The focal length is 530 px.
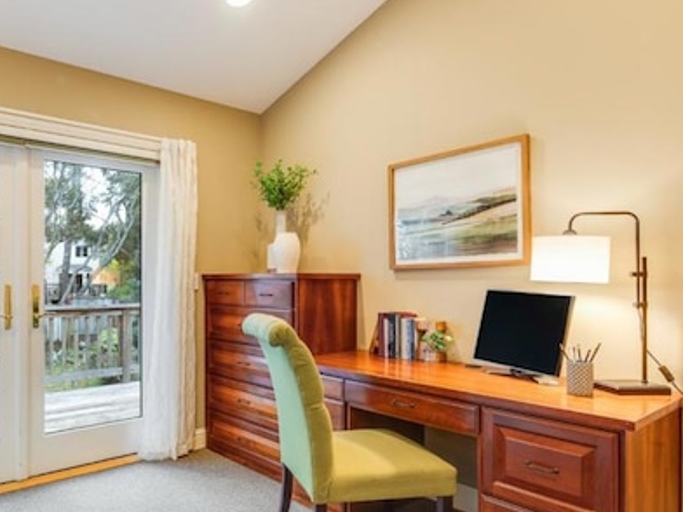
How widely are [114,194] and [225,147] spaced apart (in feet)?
2.85

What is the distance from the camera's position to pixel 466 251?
280 centimetres

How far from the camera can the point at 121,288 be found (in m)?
3.30

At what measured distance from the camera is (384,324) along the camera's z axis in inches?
116

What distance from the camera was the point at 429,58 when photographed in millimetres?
2988

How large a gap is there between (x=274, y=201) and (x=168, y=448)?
5.71 ft

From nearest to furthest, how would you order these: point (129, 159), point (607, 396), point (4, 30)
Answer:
point (607, 396), point (4, 30), point (129, 159)

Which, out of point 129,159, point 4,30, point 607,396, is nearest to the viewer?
point 607,396

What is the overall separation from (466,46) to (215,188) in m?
1.81

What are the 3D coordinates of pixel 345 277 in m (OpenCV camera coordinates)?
(0.01, 0.13, 3.19)

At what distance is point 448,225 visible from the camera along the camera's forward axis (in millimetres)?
2873

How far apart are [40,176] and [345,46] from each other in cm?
202

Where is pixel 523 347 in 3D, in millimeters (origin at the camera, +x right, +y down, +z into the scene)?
(775, 402, 2416)

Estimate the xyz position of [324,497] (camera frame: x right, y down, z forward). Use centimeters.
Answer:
(-7, 90, 194)

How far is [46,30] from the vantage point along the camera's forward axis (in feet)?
8.79

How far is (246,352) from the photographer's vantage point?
322 centimetres

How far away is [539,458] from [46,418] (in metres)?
2.66

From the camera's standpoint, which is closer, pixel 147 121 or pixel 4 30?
pixel 4 30

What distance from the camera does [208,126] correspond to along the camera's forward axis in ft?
12.0

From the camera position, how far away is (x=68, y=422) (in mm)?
3033

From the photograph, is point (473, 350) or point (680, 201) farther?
point (473, 350)

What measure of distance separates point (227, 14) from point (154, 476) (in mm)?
2682
